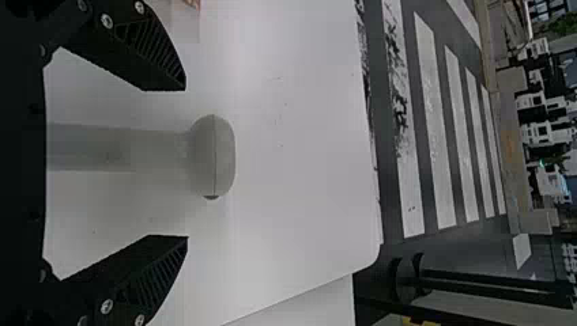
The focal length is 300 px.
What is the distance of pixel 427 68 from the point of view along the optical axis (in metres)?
3.146

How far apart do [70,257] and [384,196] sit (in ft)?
6.740

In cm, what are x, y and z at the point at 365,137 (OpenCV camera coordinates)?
(12.5, -4.1, 51.2)

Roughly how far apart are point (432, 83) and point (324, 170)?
127.43 inches

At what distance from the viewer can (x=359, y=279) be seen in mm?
1745

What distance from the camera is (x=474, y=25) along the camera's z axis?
533.7 centimetres

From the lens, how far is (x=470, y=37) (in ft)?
16.201

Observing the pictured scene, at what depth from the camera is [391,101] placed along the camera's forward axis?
7.827 feet

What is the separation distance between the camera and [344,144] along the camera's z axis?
0.467 metres

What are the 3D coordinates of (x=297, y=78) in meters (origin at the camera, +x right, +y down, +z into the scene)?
(0.006, -0.115, 0.405)

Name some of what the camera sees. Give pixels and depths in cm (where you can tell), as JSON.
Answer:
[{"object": "grey scanner", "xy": [222, 156]}, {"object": "white worktop", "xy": [293, 169], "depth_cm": 37.7}]

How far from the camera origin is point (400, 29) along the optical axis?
2.742m

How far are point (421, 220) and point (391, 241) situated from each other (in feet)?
1.900

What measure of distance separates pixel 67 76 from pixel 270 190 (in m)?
0.213

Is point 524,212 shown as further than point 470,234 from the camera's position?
Yes

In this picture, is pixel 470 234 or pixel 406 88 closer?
pixel 406 88

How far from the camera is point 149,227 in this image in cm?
24.4

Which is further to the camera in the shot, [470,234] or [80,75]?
[470,234]
